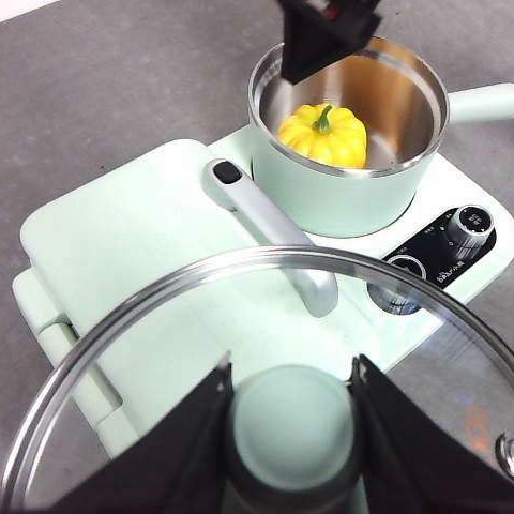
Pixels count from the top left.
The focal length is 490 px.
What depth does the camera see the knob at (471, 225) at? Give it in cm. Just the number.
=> 40.8
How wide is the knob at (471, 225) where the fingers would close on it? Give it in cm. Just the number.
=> 3.4
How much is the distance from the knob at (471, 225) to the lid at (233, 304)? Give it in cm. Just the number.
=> 21.1
